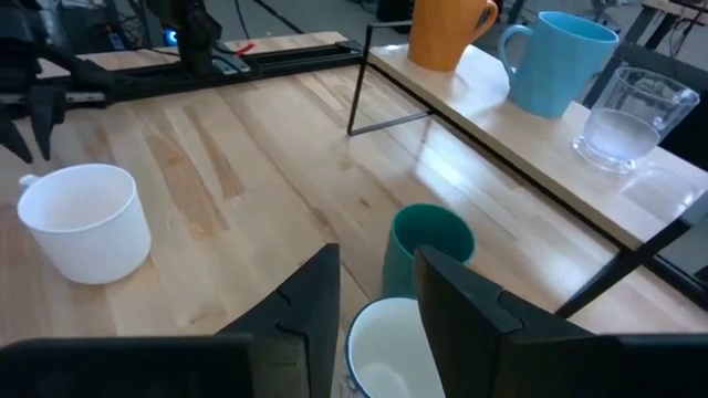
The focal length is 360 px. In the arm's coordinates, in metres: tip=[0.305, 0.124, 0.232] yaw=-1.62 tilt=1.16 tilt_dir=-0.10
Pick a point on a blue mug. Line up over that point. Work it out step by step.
Blue mug: pixel (571, 42)
Going straight down, the gripper lands: below the image
Error right in the image: about 0.225 m
Error up in the image: about 0.316 m
Image right, in the arm's axes = (cos(yaw), sin(yaw)) = (cos(-1.62), sin(-1.62)) = (-0.049, -0.999)
Image up, in the arm's axes = (-sin(yaw), cos(yaw)) = (0.999, -0.049)
Move = error right * image right + error up * image up = 0.225 * (-0.049, -0.999) + 0.316 * (0.999, -0.049) = (0.305, -0.240) m
New position = tip + move = (0.305, 0.124) + (0.305, -0.240) = (0.610, -0.116) m
Distance to move = sqrt(0.305^2 + (-0.240)^2) = 0.388 m
Lined up already (within 0.02 m)? 0.388 >= 0.02, so no
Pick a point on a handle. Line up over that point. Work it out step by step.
Handle: pixel (514, 29)
Going straight down, the gripper lands: below the image
Error right in the image: about 0.180 m
Error up in the image: about 0.360 m
Image right, in the arm's axes = (cos(yaw), sin(yaw)) = (cos(-1.62), sin(-1.62)) = (-0.049, -0.999)
Image up, in the arm's axes = (-sin(yaw), cos(yaw)) = (0.999, -0.049)
Move = error right * image right + error up * image up = 0.180 * (-0.049, -0.999) + 0.360 * (0.999, -0.049) = (0.351, -0.197) m
New position = tip + move = (0.305, 0.124) + (0.351, -0.197) = (0.656, -0.073) m
Distance to move = sqrt(0.351^2 + (-0.197)^2) = 0.403 m
Lined up already (within 0.02 m)? 0.403 >= 0.02, so no
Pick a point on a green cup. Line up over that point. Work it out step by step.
Green cup: pixel (426, 226)
Going straight down, the gripper lands: below the image
Error right in the image: about 0.085 m
Error up in the image: about 0.176 m
Image right, in the arm's axes = (cos(yaw), sin(yaw)) = (cos(-1.62), sin(-1.62)) = (-0.049, -0.999)
Image up, in the arm's axes = (-sin(yaw), cos(yaw)) = (0.999, -0.049)
Move = error right * image right + error up * image up = 0.085 * (-0.049, -0.999) + 0.176 * (0.999, -0.049) = (0.172, -0.094) m
New position = tip + move = (0.305, 0.124) + (0.172, -0.094) = (0.477, 0.030) m
Distance to move = sqrt(0.172^2 + (-0.094)^2) = 0.196 m
Lined up already (within 0.02 m)? 0.196 >= 0.02, so no
